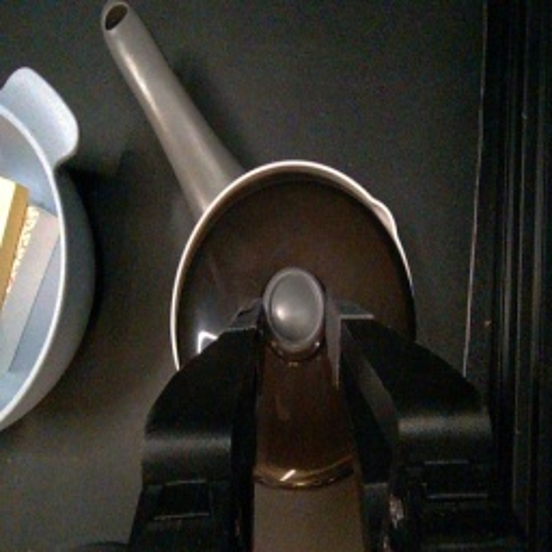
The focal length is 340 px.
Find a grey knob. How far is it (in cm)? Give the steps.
Position in the image: (294, 309)
Opposite edges: (264, 311), (324, 311)
Apparent size = 324 - 264 = 60 px
Physical size: about 2.3 cm
Distance = focal length * physical size / apparent size = 340 * 2.3 / 60 = 13.0 cm
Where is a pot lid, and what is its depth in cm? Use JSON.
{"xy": [233, 257], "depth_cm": 14.7}
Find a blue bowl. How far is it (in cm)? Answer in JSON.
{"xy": [76, 251], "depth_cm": 17.9}
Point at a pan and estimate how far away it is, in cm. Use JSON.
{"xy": [162, 111], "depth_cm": 18.8}
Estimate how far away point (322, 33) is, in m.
0.226
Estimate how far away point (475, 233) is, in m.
0.209
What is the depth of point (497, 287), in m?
0.202
